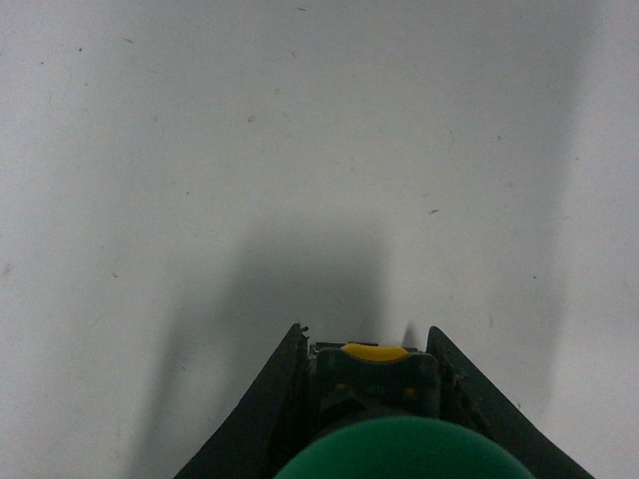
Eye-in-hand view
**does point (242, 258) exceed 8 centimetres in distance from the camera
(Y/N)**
Y

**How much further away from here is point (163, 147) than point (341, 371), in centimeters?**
4.2 centimetres

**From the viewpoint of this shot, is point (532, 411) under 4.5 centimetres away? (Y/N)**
N

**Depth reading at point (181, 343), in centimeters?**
11.4 centimetres

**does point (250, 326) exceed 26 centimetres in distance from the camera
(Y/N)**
N

